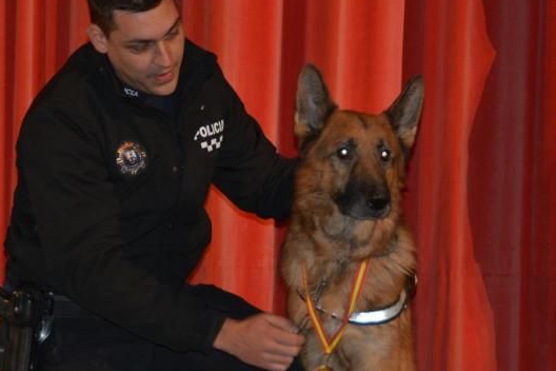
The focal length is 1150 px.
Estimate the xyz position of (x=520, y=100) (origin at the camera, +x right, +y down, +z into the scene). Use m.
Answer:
(0.82, -0.28, 3.96)

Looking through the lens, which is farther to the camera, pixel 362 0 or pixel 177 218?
pixel 362 0

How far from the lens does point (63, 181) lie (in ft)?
9.01

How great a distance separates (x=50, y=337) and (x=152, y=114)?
63cm

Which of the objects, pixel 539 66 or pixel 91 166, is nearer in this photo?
pixel 91 166

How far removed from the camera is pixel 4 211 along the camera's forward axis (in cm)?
407

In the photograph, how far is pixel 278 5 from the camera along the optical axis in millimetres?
3980

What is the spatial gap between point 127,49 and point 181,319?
66 centimetres

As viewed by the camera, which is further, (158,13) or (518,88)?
(518,88)

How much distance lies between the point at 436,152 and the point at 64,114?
1.58m

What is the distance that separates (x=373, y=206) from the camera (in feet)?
9.13

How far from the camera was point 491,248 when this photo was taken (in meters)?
3.98

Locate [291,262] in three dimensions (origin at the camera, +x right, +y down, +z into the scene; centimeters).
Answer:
(3, 20, 300)

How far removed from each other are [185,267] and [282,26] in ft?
3.89

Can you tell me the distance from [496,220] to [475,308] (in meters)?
0.31

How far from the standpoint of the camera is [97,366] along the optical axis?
9.40 feet

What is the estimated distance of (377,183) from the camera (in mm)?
2809

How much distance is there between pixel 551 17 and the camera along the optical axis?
3936 mm

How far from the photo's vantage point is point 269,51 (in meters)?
3.98

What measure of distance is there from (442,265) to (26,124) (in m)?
1.69

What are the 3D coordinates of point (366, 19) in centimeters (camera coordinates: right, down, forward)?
(30, -56, 396)
